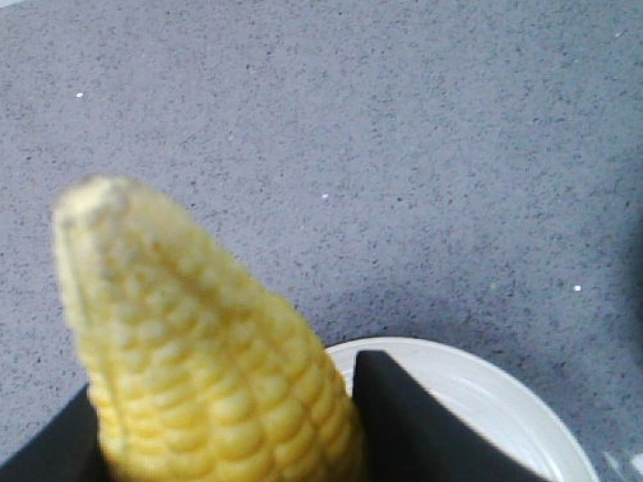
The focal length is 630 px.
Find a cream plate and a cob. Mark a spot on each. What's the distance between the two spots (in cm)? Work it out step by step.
Cream plate: pixel (473, 389), depth ≈ 34.7 cm
Cob: pixel (232, 440), depth ≈ 8.5 cm
Difference in the image plane ≈ 14.0 cm
Depth difference = 34.7 − 8.5 = 26.2 cm
Straight-line distance = √(difference in the image plane² + depth difference²) = √(14.0² + 26.2²) = 29.7 cm
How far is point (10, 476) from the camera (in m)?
0.077
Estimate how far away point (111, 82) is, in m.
0.502
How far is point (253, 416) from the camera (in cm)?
8.6
